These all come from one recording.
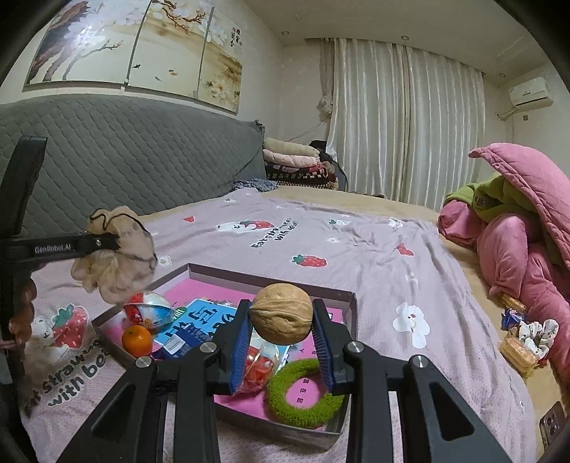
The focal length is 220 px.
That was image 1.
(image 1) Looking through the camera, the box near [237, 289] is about 0.358 metres away.
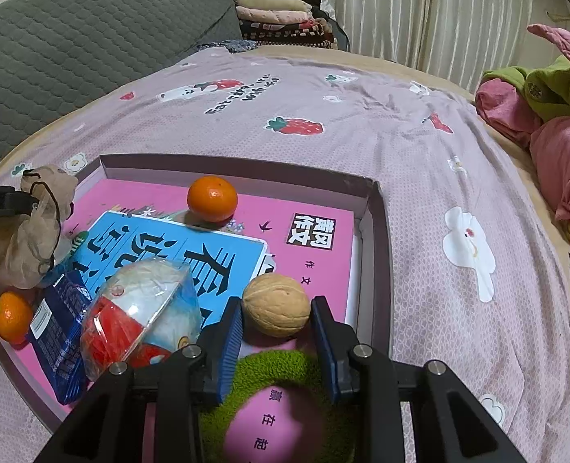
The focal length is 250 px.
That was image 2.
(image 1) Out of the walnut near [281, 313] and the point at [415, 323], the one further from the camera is the point at [415, 323].
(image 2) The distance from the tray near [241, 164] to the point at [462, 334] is 0.208 metres.
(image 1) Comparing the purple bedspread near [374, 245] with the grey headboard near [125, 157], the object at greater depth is the grey headboard.
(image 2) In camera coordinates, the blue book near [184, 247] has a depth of 0.165 metres.
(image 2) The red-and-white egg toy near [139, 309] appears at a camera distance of 0.083 metres.
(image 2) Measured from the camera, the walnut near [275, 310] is 0.098 metres away.
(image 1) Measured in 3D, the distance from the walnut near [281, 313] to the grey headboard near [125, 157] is 0.945 metres.
